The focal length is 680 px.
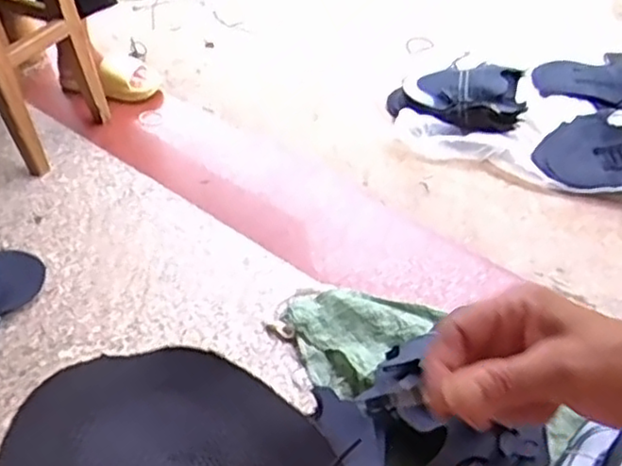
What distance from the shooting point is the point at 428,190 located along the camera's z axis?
52.28 inches

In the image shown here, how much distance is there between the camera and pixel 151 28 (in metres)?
1.86

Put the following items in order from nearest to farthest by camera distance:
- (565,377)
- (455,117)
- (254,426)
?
(565,377) < (254,426) < (455,117)

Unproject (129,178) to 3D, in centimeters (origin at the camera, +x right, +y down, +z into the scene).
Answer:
(-35.7, -10.7, 137.2)

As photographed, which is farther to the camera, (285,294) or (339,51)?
(339,51)

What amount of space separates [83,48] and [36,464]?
4.023 feet

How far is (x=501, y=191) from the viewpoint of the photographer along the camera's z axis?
1376 millimetres

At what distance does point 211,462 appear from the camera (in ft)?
1.11

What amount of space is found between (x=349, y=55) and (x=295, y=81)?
20.2 centimetres

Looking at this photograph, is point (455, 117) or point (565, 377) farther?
point (455, 117)

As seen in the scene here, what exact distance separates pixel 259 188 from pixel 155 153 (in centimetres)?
26.7

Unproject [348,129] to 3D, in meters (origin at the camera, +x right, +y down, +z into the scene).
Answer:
(0.083, -0.223, 1.474)

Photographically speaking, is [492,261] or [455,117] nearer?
[492,261]

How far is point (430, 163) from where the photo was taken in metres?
1.41

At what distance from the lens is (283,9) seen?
203.6cm

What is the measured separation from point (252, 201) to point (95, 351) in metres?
0.40

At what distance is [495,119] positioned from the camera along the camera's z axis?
1.49 meters

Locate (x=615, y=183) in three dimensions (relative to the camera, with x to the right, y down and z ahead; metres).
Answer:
(0.626, -0.102, 1.372)

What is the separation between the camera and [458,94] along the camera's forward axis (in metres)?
1.47

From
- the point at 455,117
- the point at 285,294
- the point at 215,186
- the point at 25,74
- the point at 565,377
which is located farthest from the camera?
the point at 25,74

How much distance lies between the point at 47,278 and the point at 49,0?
0.54 m

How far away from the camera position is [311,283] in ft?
3.72

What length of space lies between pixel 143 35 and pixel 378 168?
83.4 cm
